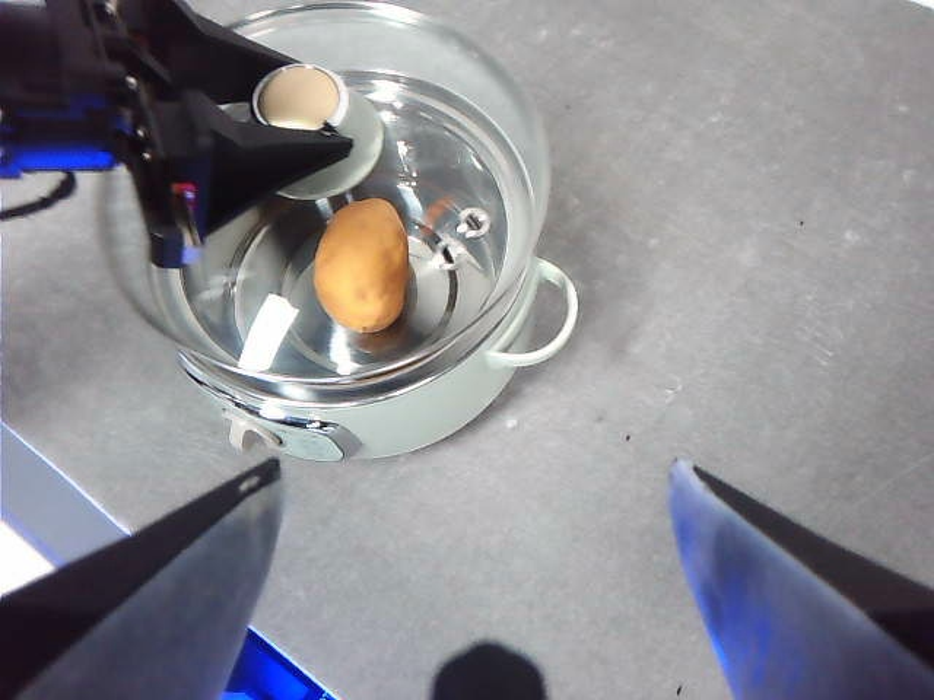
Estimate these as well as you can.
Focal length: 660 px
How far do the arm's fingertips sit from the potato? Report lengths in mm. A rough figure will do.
The gap is 310 mm.

